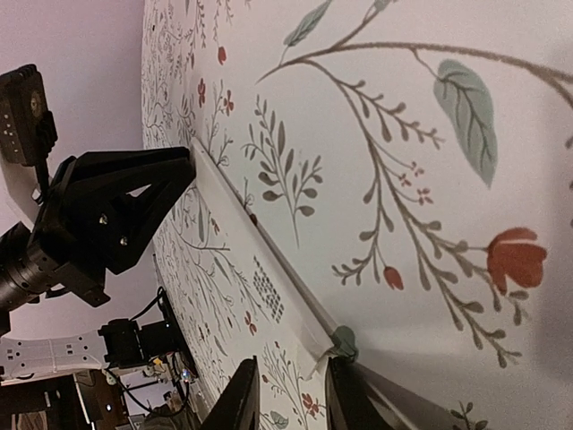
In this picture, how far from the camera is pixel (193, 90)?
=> Pixel (193, 90) sits about 0.182 m away.
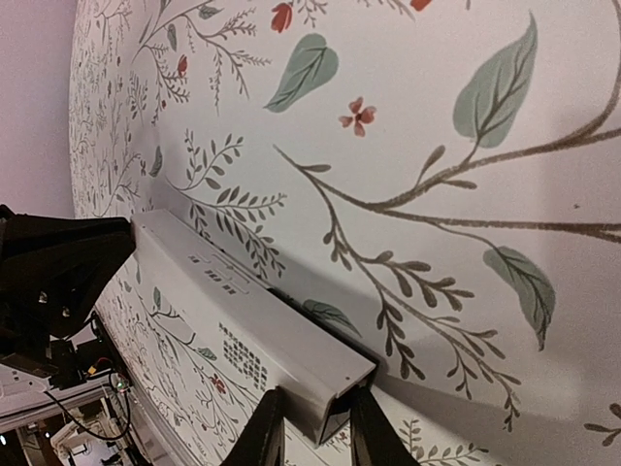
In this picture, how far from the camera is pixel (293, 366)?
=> Pixel (293, 366) sits about 0.089 m away.
